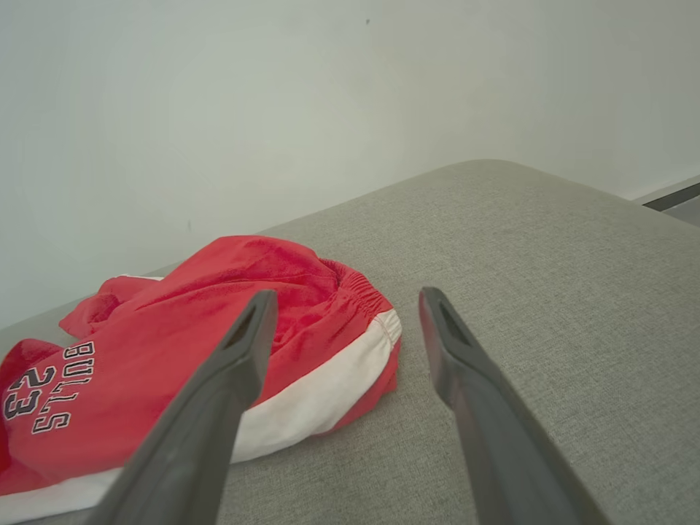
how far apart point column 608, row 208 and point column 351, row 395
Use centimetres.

About 29.1 cm

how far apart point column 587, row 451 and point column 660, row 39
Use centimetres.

About 84.1 cm

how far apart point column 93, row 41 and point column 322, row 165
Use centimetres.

About 35.9 cm

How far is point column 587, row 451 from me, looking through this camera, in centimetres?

About 14.6 cm

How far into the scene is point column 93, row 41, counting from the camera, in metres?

About 0.512 m

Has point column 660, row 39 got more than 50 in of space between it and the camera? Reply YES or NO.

NO

